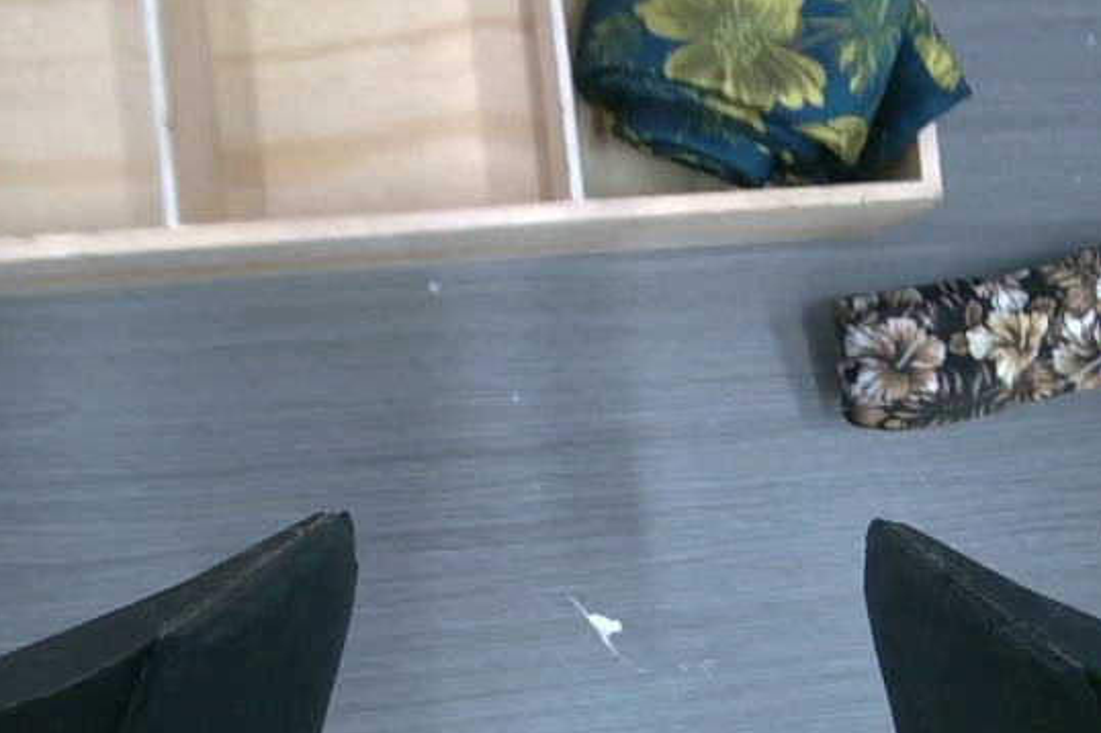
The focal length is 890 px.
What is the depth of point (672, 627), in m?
0.31
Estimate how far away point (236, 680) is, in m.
0.10
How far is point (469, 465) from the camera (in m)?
0.30
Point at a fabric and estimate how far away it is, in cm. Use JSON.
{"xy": [764, 62], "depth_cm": 23.7}
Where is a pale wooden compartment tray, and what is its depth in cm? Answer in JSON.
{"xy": [76, 109], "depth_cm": 27.4}
